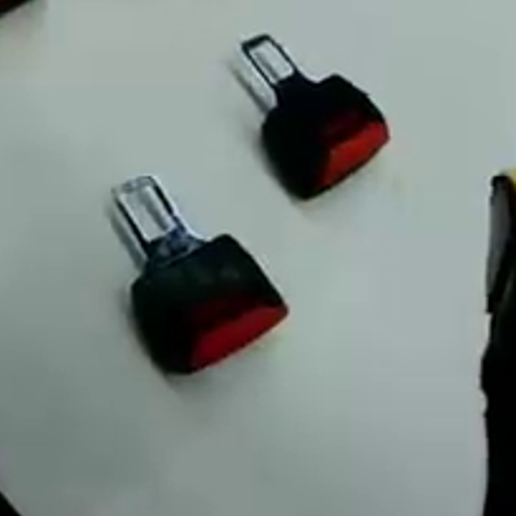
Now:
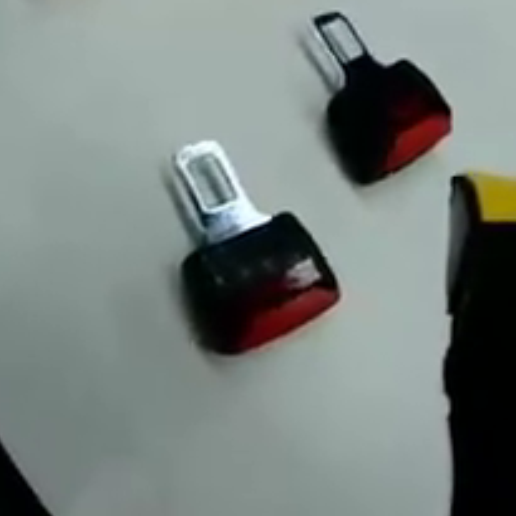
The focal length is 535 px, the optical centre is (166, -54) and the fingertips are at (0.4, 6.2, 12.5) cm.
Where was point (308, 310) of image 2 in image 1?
[256, 327]
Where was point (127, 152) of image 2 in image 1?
[70, 190]
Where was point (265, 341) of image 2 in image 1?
[216, 359]
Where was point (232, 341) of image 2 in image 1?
[184, 360]
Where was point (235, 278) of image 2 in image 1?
[182, 299]
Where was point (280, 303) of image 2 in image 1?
[228, 321]
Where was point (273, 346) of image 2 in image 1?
[224, 363]
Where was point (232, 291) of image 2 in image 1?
[181, 313]
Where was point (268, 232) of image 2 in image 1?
[209, 254]
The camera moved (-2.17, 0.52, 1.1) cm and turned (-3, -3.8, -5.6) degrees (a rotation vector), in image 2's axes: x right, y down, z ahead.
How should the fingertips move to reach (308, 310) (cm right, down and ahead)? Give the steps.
Match in image 1: (256, 327)
Lens distortion: too large to triangulate
Depth by eye ~ 15.7 cm
Right of the camera ~ 5.2 cm
Down from the camera ~ 13.3 cm
From the fingertips = (right, down, depth) - fingertips = (5.2, 13.3, 15.7) - (0.4, 6.2, 12.5) = (4.8, 7.1, 3.2) cm
Between the fingers? no
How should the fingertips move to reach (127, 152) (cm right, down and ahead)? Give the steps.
Match in image 1: (70, 190)
Lens distortion: too large to triangulate
Depth by eye ~ 21.6 cm
Right of the camera ~ -1.7 cm
Down from the camera ~ 8.8 cm
From the fingertips = (right, down, depth) - fingertips = (-1.7, 8.8, 21.6) - (0.4, 6.2, 12.5) = (-2.1, 2.6, 9.1) cm
Between the fingers? no
